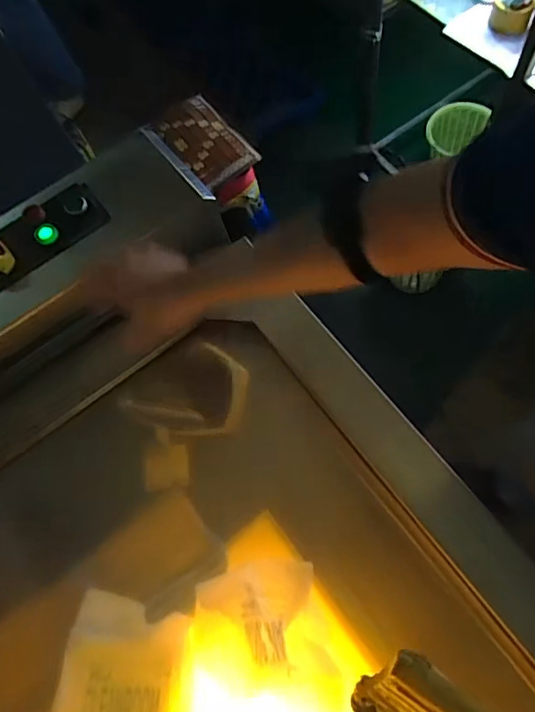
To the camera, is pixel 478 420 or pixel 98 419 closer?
pixel 98 419

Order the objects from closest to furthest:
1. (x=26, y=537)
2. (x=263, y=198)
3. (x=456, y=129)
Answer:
(x=26, y=537) < (x=263, y=198) < (x=456, y=129)

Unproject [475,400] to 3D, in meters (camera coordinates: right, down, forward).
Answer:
(0.542, 0.114, 1.288)

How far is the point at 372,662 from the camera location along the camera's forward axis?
699 millimetres

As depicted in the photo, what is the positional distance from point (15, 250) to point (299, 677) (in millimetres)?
663

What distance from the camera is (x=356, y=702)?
1.776ft

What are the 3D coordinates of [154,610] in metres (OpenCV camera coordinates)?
(-0.159, 0.363, 0.766)

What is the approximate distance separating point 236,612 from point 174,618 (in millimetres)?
91

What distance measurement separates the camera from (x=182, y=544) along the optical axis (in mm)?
801

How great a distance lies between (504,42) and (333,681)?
1.27m

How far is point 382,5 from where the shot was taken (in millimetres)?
1300

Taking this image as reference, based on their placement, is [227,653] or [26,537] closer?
[227,653]

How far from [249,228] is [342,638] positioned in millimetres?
1123

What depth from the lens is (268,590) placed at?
70.7 centimetres

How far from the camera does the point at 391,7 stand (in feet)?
4.33

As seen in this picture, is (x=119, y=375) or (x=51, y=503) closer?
(x=119, y=375)

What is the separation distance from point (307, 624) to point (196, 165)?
43.40 inches

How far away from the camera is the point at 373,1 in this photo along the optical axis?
4.218 ft

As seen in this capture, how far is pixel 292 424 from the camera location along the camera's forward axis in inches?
35.28

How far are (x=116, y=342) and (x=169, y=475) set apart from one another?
25.1cm

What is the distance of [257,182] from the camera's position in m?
1.43

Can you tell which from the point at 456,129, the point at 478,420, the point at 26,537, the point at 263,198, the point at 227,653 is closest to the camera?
the point at 227,653

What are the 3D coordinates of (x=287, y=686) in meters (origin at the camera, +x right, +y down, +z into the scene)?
(0.029, 0.423, 0.676)
